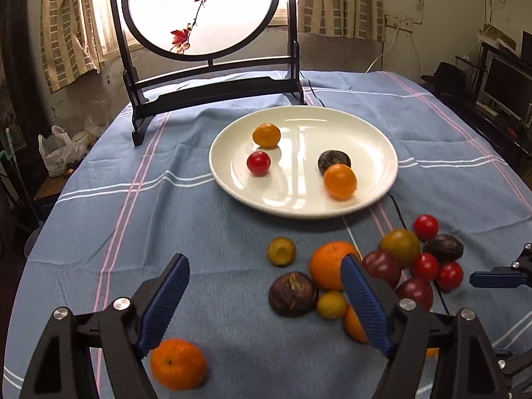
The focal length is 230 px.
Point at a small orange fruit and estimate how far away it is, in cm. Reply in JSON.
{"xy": [325, 263], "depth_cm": 18.1}
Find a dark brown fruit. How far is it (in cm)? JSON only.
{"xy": [293, 294], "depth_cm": 17.6}
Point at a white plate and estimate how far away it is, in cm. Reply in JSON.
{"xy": [291, 191], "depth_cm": 28.2}
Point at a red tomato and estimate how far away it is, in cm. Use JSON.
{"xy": [424, 268], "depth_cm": 17.8}
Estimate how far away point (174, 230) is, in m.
0.251
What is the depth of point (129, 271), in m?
0.209
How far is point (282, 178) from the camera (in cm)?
30.0
